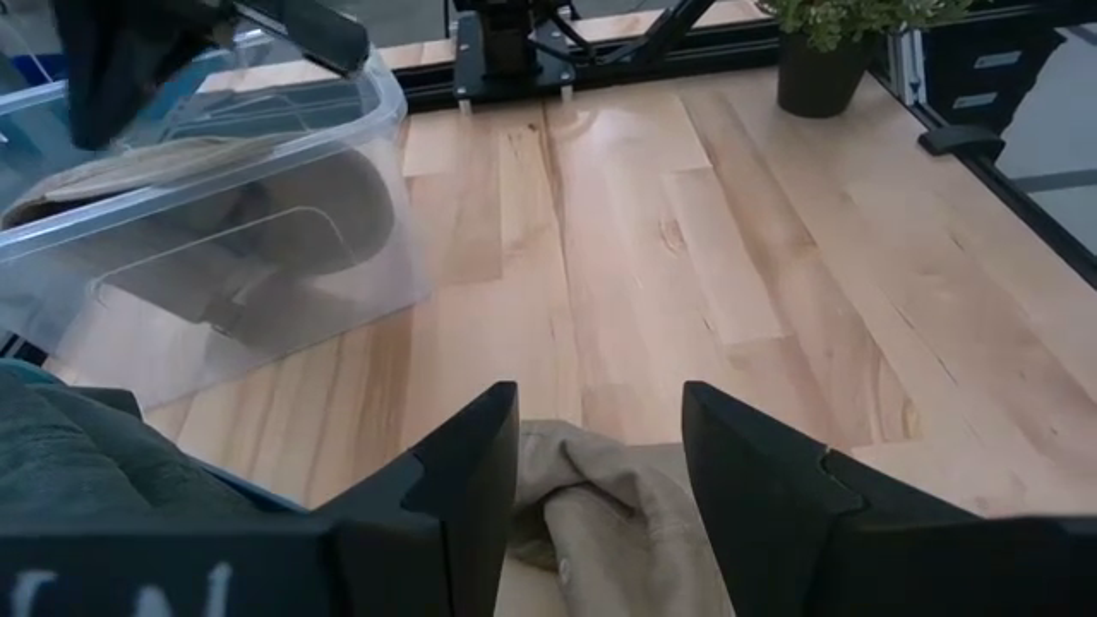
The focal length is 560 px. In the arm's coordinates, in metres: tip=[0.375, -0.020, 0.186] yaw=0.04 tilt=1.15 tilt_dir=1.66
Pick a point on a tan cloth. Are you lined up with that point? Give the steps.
Tan cloth: at (607, 530)
Going straight down, the gripper lands: below the image
Offset right in the image ≈ -0.003 m
Offset up in the image ≈ 0.034 m
Image right, in the arm's axes = (cos(yaw), sin(yaw)) = (cos(0.04), sin(0.04)) = (0.999, 0.040)
Image up, in the arm's axes = (-sin(yaw), cos(yaw)) = (-0.040, 0.999)
Move = offset right × image right + offset up × image up = -0.003 × (0.999, 0.040) + 0.034 × (-0.040, 0.999) = (-0.004, 0.034) m
Target = tip + move = (0.375, -0.020) + (-0.004, 0.034) = (0.371, 0.014) m
Length of the move = √((-0.004)² + 0.034²) = 0.034 m
Lined up (within 0.02 m)? 0.034 ≥ 0.02, so no
